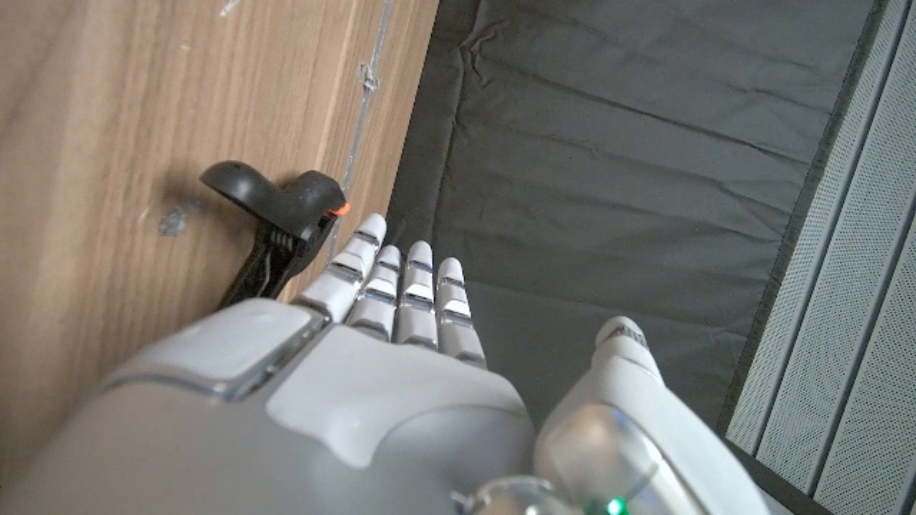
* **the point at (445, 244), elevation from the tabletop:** 123 millimetres
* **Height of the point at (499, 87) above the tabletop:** 144 millimetres
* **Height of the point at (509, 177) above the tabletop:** 210 millimetres
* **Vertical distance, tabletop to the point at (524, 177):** 237 millimetres
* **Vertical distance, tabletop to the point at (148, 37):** 0 millimetres
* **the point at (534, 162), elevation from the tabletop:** 249 millimetres
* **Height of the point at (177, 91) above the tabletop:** 0 millimetres
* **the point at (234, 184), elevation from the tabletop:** 31 millimetres
